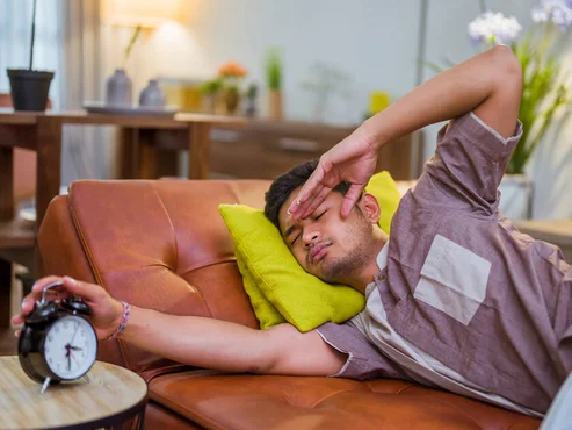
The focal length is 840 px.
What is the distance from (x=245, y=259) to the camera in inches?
72.4

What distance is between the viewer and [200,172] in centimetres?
304

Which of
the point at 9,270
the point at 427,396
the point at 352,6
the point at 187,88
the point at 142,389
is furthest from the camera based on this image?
the point at 187,88

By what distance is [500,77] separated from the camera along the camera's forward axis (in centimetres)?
164

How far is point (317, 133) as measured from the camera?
4359 mm

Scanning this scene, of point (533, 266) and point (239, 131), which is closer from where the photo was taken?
point (533, 266)

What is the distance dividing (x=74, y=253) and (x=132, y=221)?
0.50ft

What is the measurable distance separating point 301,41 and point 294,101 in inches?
14.5

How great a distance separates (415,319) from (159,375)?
515 mm

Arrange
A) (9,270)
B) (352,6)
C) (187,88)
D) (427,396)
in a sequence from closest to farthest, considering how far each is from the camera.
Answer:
(427,396), (9,270), (352,6), (187,88)

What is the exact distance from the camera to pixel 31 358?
1.30m

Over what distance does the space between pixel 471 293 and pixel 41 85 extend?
68.6 inches

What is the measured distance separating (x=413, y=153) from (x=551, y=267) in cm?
272

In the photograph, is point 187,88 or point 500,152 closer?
point 500,152

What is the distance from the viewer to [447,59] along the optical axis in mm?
4179

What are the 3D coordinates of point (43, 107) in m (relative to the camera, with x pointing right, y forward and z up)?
(-0.80, 2.77, 0.35)

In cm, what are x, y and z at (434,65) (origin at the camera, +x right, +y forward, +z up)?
(75, 423, 75)

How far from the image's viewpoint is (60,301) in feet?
4.34

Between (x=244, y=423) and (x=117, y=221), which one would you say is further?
(x=117, y=221)

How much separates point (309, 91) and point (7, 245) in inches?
110

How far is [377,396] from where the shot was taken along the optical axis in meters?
1.59

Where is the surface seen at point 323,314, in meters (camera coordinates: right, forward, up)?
(0.08, 1.72, -0.20)

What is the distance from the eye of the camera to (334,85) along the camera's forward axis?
4.88 meters
